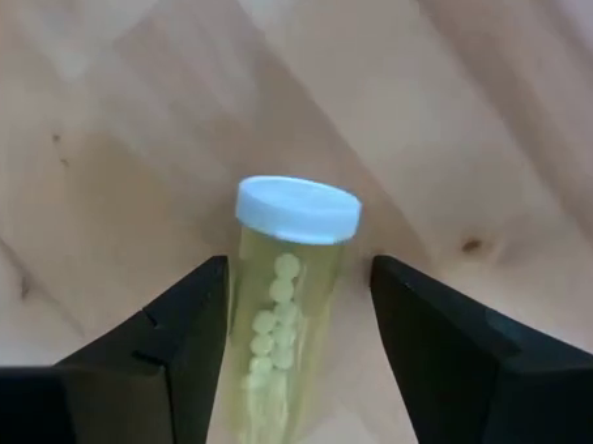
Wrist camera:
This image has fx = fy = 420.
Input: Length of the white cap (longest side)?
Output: Roughly 2.8 centimeters.
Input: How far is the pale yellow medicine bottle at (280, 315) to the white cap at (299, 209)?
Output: approx 2.8 centimeters
